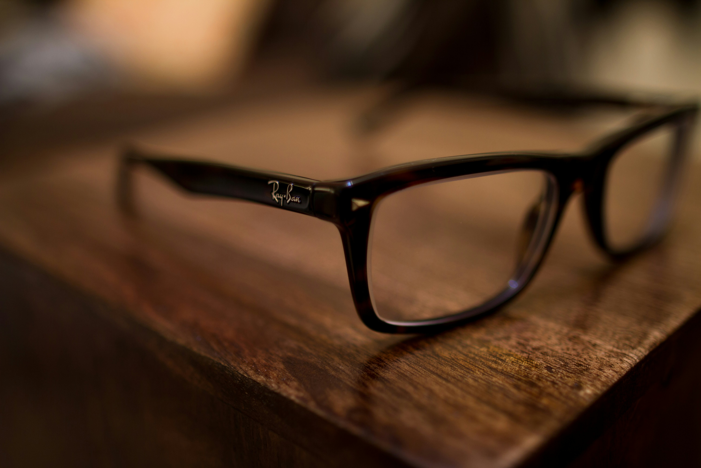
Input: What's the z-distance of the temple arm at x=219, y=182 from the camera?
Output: About 17.5cm from the camera.
